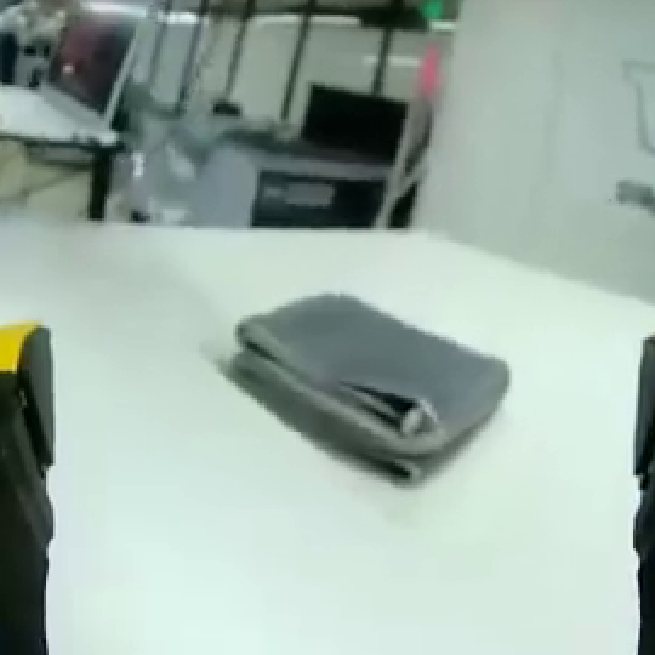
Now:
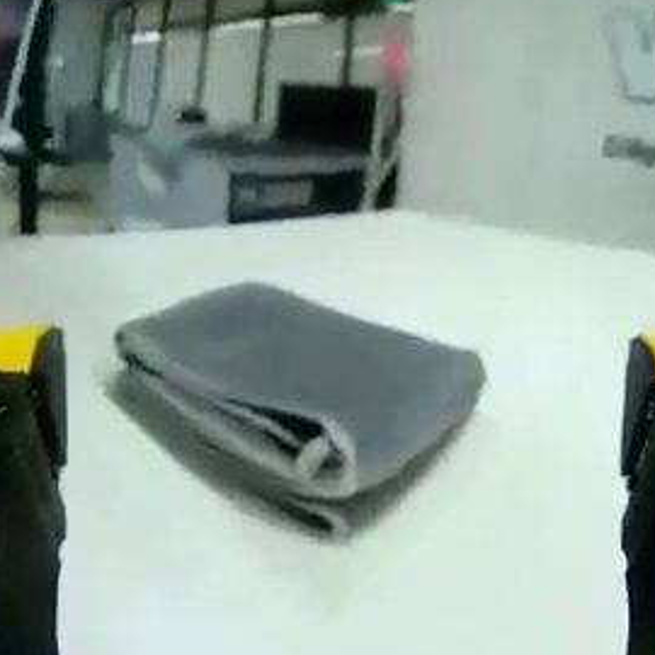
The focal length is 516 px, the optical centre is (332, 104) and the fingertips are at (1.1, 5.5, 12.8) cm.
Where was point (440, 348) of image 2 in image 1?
[477, 355]
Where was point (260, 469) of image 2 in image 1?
[364, 432]
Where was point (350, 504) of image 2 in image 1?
[422, 460]
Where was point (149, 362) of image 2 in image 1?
[267, 349]
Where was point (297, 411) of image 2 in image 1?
[394, 390]
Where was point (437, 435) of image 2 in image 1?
[475, 421]
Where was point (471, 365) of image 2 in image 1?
[501, 371]
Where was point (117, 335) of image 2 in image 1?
[239, 326]
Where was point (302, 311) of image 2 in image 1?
[375, 318]
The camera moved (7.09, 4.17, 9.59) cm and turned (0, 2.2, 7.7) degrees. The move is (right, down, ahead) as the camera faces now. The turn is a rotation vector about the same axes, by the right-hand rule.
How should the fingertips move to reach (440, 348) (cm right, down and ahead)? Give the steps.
Match in image 1: (477, 355)
Lens distortion: too large to triangulate
Estimated depth ≈ 28.9 cm
Right of the camera ≈ 6.6 cm
Down from the camera ≈ 15.1 cm
From the fingertips = (right, down, depth) − fingertips = (6.6, 15.1, 28.9) − (1.1, 5.5, 12.8) = (5.5, 9.6, 16.1) cm
Between the fingers? no
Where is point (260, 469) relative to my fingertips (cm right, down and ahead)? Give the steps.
Match in image 1: (364, 432)
Lens distortion: too large to triangulate
Estimated depth ≈ 19.6 cm
Right of the camera ≈ -3.4 cm
Down from the camera ≈ 17.2 cm
From the fingertips = (right, down, depth) − fingertips = (-3.4, 17.2, 19.6) − (1.1, 5.5, 12.8) = (-4.5, 11.7, 6.8) cm
Between the fingers? no
